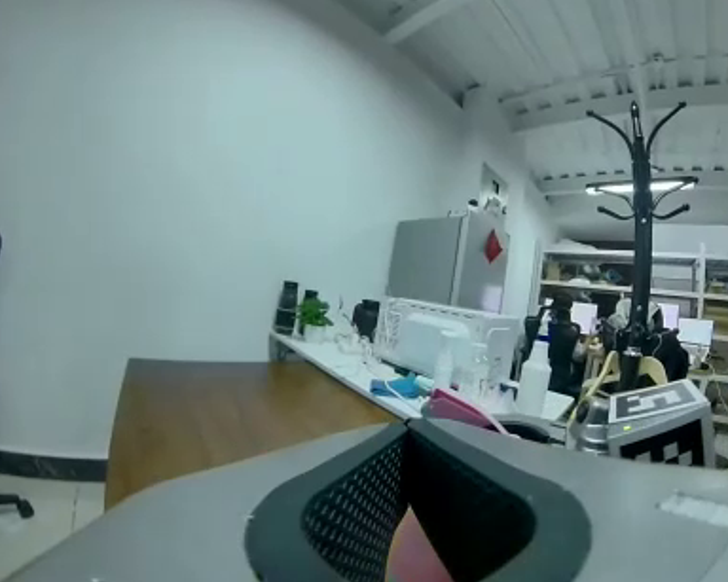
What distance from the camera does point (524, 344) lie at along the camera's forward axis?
240.5 cm

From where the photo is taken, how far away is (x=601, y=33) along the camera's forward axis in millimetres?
1008

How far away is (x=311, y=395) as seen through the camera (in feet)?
2.505

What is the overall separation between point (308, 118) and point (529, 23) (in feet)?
4.982

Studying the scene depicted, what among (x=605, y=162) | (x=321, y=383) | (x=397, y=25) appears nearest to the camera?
(x=321, y=383)

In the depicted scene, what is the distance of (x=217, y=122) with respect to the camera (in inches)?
41.50

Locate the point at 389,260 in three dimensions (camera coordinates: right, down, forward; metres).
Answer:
(0.154, -0.184, 1.729)

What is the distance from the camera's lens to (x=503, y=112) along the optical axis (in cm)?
204.0

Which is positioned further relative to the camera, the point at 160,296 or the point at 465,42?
the point at 465,42

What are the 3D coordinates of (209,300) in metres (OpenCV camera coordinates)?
(-0.656, 0.046, 1.162)

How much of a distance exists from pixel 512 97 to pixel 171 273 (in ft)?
8.662

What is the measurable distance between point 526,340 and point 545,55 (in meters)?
2.322

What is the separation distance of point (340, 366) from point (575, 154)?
10.408 feet

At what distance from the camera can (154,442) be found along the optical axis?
1.403 feet

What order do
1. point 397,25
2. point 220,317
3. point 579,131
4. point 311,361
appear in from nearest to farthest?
1. point 311,361
2. point 220,317
3. point 397,25
4. point 579,131

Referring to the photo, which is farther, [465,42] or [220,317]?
[465,42]

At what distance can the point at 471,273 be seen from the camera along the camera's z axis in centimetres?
137.9

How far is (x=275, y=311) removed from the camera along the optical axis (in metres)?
1.343

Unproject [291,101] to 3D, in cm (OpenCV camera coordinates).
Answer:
(-37.4, -91.6, 122.4)

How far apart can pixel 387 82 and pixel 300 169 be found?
0.878 m

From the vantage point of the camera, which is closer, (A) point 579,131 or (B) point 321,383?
(B) point 321,383

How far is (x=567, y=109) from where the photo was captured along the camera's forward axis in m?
1.746

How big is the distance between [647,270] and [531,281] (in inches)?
109.57
